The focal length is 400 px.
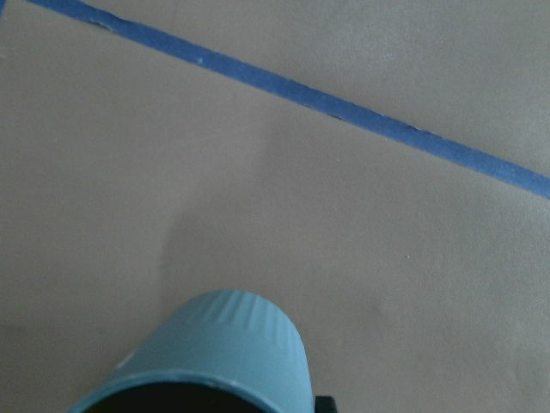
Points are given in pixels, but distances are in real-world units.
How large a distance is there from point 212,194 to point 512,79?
0.164m

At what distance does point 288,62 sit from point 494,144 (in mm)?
114

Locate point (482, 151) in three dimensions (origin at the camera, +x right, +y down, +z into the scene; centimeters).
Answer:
(10.6, -2.7, 20.3)

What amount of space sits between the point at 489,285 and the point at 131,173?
195 mm

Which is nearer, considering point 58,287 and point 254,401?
point 254,401

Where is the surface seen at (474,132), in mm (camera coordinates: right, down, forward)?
(102, -37, 203)

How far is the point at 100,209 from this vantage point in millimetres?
209

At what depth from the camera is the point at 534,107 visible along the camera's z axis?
0.662 feet

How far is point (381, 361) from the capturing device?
20.8 centimetres

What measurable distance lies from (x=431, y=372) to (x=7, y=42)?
28.2cm

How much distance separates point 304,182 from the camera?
20.6 centimetres

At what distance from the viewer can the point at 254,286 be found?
0.209 m

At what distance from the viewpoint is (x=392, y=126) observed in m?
0.204

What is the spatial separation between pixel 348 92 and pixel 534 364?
17.2cm

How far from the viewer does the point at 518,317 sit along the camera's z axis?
0.206 metres

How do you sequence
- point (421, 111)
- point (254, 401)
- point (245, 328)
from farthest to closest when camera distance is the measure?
1. point (421, 111)
2. point (245, 328)
3. point (254, 401)

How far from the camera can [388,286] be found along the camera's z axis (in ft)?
0.679

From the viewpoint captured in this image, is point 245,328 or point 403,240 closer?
point 245,328

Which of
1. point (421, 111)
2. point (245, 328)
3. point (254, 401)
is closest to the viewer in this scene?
point (254, 401)

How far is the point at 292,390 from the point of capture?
13.5 cm

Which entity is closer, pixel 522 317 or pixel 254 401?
pixel 254 401

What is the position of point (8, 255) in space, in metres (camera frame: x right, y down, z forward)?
(-0.143, 0.027, 0.211)

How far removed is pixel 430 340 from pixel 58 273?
7.83 inches
